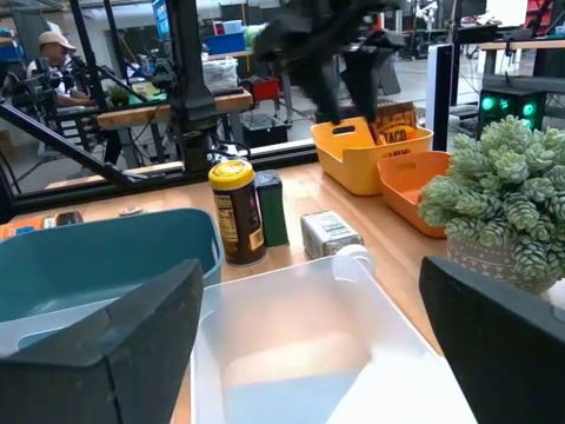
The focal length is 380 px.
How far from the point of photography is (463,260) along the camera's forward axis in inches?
13.31

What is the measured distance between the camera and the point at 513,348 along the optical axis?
71 millimetres

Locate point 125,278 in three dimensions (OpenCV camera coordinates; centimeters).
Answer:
(-17.0, 7.2, 40.8)

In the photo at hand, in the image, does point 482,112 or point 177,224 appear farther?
point 482,112

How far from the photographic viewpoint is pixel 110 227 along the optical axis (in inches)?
15.34

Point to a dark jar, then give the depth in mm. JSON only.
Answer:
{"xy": [233, 211], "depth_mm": 412}

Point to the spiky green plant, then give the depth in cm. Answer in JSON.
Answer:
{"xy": [520, 201], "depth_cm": 28.0}

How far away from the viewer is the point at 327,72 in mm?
369

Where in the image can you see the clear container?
(298, 342)

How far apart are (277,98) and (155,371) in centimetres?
367.9

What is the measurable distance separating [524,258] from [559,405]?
0.834 ft

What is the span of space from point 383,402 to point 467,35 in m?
3.81

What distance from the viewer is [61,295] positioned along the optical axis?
0.40 metres

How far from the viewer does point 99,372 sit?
56 millimetres

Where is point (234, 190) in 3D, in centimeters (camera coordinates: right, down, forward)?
(-5.0, -2.3, 40.1)

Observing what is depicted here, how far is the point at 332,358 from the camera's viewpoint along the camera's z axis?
0.29m

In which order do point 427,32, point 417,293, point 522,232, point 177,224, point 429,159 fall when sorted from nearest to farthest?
1. point 522,232
2. point 417,293
3. point 177,224
4. point 429,159
5. point 427,32

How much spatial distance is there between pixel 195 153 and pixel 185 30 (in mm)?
213

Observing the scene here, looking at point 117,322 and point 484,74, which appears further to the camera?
point 484,74

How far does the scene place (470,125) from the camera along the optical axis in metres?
3.76
